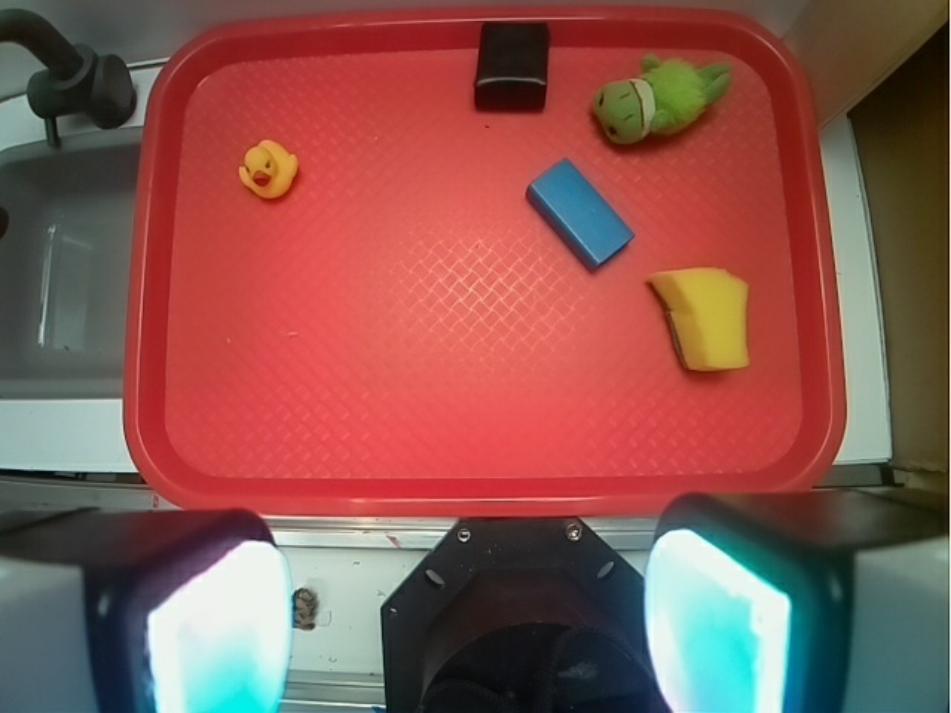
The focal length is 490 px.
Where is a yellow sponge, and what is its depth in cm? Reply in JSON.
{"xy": [705, 320], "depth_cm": 25.1}
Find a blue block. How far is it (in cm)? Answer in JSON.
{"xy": [580, 211], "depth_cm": 27.5}
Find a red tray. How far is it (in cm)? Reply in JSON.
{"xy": [446, 447], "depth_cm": 28.4}
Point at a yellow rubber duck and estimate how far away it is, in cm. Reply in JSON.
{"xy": [268, 167], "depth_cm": 28.0}
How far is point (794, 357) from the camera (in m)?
0.280
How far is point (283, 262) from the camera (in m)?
0.298
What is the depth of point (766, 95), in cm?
29.4
